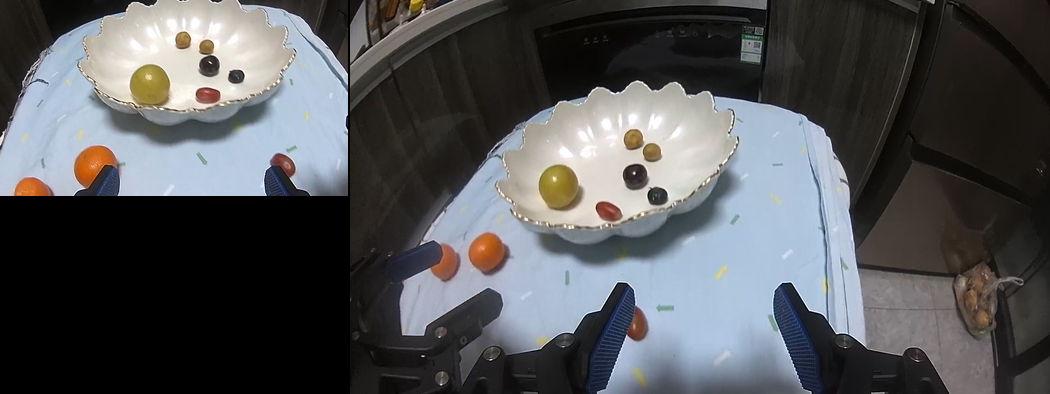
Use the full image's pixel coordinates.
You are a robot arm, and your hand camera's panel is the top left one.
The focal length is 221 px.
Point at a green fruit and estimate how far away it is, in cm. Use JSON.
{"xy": [150, 84], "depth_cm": 24.1}
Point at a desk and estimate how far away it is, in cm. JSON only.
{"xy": [195, 188], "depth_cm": 20.5}
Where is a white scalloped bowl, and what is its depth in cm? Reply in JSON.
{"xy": [166, 52], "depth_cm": 34.4}
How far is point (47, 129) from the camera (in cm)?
25.0
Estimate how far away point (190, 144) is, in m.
0.239
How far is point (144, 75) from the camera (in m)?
0.241
